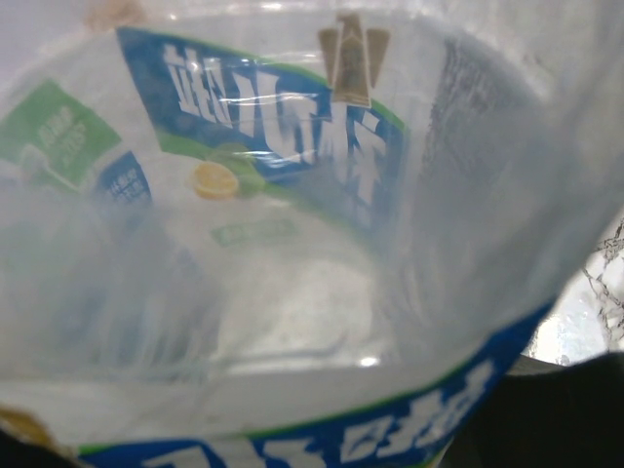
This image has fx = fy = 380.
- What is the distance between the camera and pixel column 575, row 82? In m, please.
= 0.411
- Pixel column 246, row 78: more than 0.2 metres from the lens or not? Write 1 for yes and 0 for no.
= 1
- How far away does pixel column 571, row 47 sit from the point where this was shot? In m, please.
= 0.424
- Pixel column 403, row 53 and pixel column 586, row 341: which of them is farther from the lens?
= pixel column 403, row 53
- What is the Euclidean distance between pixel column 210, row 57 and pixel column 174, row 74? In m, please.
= 0.043
